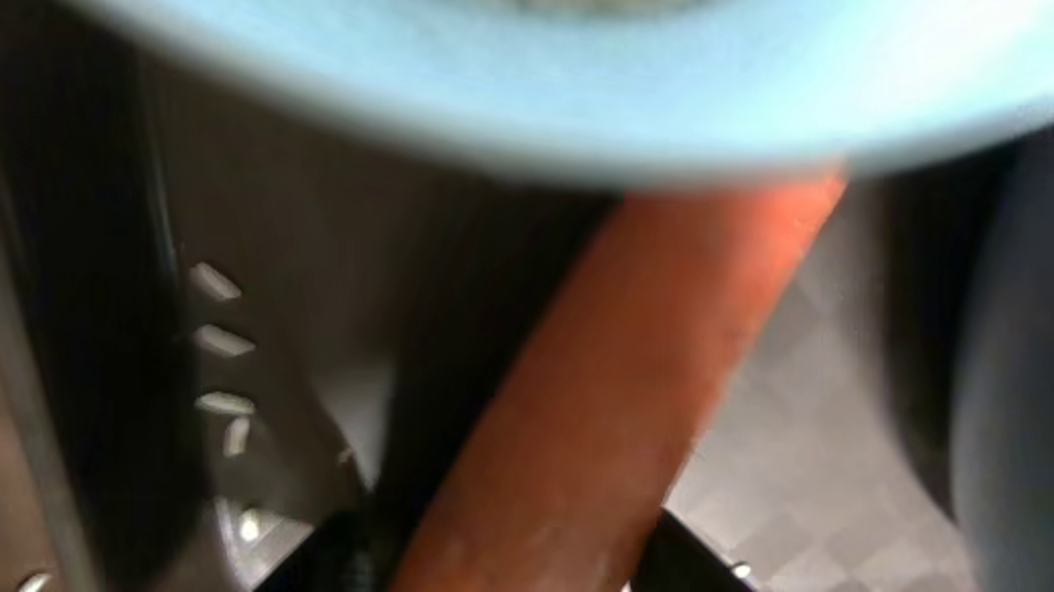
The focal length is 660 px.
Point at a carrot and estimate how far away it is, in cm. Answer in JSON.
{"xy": [542, 518], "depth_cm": 7.7}
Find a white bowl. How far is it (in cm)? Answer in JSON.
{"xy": [793, 57], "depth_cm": 8.0}
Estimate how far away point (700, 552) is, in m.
0.08
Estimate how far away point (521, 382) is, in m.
0.08
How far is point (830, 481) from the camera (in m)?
0.11
